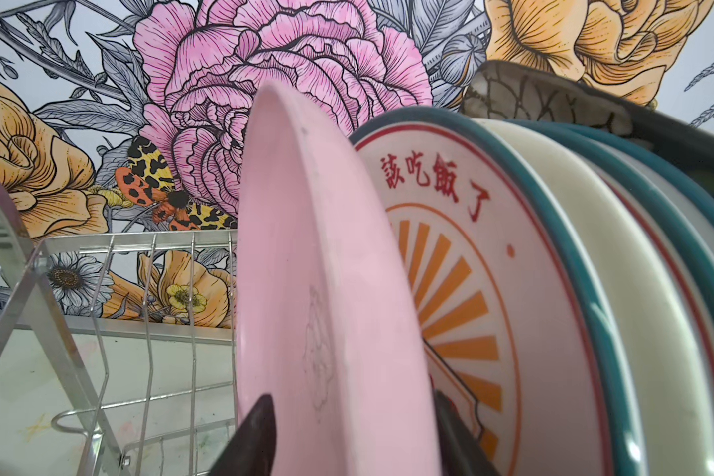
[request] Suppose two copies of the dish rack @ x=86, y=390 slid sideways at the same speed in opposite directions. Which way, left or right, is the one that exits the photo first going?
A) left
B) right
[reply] A) left
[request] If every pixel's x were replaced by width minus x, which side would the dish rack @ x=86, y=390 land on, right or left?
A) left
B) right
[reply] B) right
